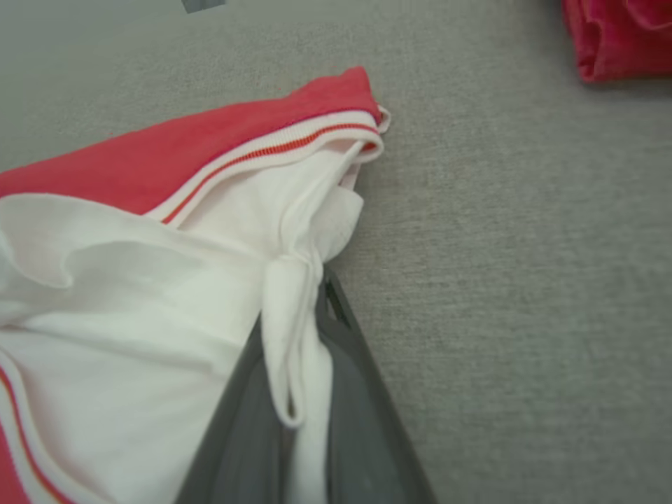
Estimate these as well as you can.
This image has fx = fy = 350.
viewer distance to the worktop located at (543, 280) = 4.3 inches
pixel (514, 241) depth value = 4.6 inches
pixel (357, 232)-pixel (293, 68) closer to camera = Pixel (357, 232)
